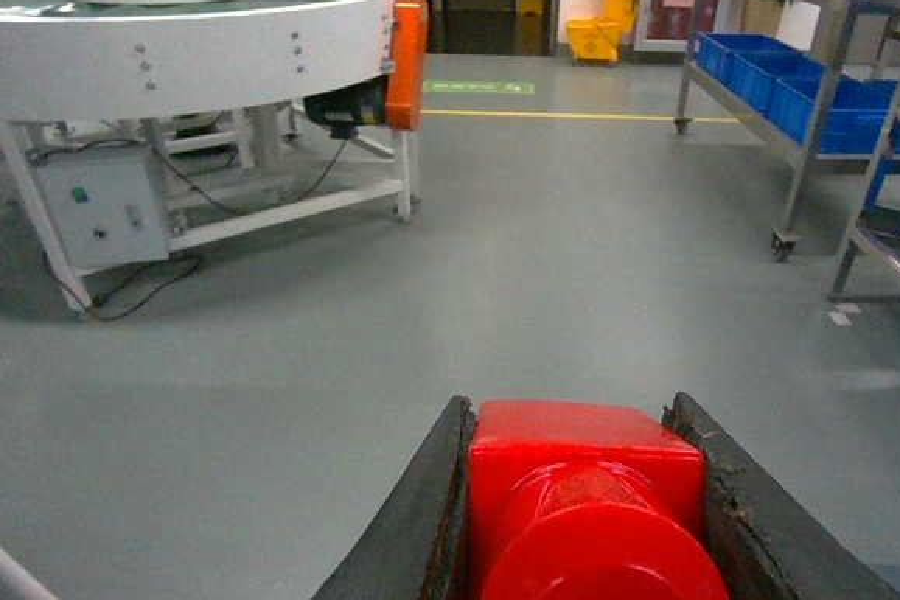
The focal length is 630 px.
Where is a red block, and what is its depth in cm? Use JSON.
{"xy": [582, 527], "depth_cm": 6.4}
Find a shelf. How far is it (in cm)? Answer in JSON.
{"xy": [804, 139], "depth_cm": 219.1}
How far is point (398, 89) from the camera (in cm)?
208.4
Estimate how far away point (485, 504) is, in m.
0.08
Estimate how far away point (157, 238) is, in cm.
183.2
